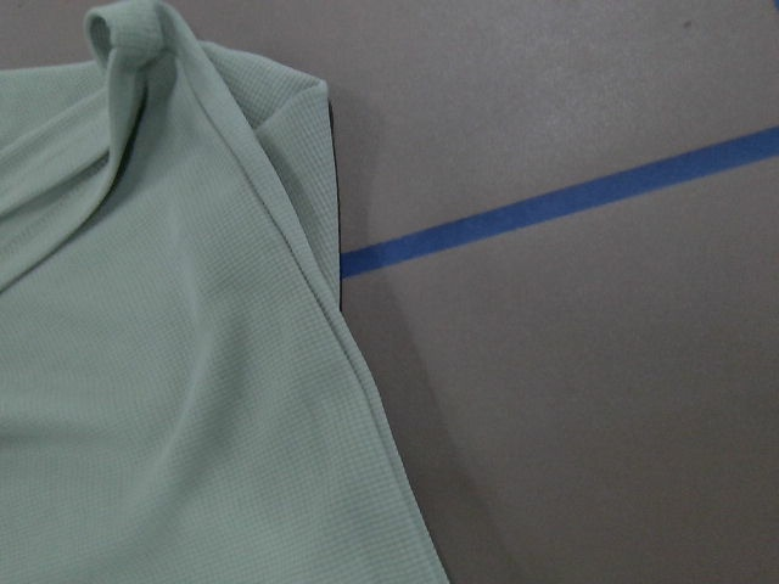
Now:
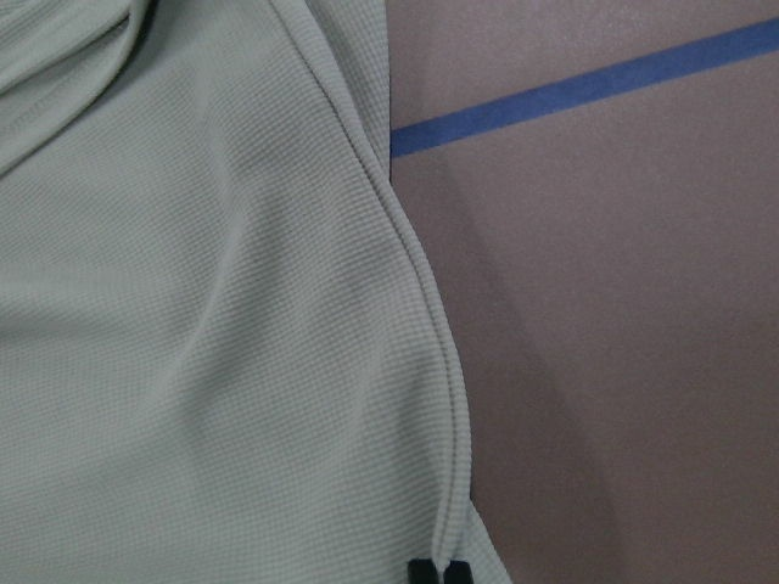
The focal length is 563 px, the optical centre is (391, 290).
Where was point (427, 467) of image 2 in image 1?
[376, 564]
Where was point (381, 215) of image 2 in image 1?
[331, 335]
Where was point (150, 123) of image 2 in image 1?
[129, 248]
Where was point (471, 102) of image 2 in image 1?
[409, 230]
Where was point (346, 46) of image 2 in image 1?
[300, 180]
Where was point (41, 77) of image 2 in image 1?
[33, 203]
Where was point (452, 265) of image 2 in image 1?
[396, 376]
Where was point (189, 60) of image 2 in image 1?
[163, 191]
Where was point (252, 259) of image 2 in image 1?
[220, 373]
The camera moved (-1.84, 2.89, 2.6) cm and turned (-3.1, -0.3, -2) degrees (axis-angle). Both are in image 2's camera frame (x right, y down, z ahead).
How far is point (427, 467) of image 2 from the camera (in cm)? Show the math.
Match in image 1: (376, 564)
Lens distortion: small
With the camera's turn undone = (376, 564) rotated by (3.1, 0.3, 2) degrees = (370, 527)
Disparity in y = 527 - 467 = 60 px
Pixels from centre = 527 - 290 = 237 px
Depth = (focal length * move down - pixels from centre * move ahead) / disparity = (563 * 2.89 - 237 * 2.6) / 60 = (1627.07 - 616.2) / 60 = 1010.87 / 60 = 16.8 cm
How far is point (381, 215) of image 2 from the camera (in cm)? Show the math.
Match in image 1: (331, 335)
Lens distortion: small
With the camera's turn undone = (331, 335) rotated by (3.1, 0.3, 2) degrees = (333, 302)
Disparity in y = 302 - 215 = 87 px
Pixels from centre = 302 - 290 = 12 px
Depth = (focal length * move down - pixels from centre * move ahead) / disparity = (563 * 2.89 - 12 * 2.6) / 87 = (1627.07 - 31.2) / 87 = 1595.87 / 87 = 18.3 cm
